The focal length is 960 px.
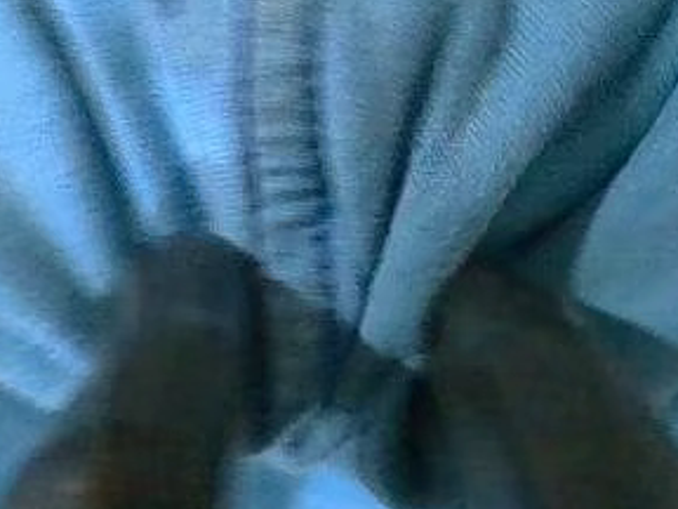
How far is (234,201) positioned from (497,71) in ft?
0.09

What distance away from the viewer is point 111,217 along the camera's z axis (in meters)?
0.10

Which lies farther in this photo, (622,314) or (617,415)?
(622,314)

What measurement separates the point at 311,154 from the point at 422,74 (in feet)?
0.04

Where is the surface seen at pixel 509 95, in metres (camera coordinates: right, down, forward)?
(0.015, -0.014, 0.088)

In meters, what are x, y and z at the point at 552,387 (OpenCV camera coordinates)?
(0.016, 0.010, 0.076)

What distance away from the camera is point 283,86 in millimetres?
89

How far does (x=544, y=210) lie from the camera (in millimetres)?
95

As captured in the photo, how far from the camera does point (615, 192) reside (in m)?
0.10

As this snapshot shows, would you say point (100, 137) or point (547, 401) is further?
point (100, 137)

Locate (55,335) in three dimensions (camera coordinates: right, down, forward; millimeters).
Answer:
(-29, 8, 97)

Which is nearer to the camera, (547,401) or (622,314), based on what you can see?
(547,401)

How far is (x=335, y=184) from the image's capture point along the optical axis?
9.1 cm

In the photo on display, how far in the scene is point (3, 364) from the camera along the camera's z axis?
10.0 centimetres

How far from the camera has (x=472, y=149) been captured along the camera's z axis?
0.291ft

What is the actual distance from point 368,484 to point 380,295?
0.81 inches

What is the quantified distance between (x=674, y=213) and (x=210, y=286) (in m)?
0.04

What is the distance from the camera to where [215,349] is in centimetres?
7.8

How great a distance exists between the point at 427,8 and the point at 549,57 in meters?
0.01

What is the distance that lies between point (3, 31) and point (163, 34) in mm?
19

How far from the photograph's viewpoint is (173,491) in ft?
0.21
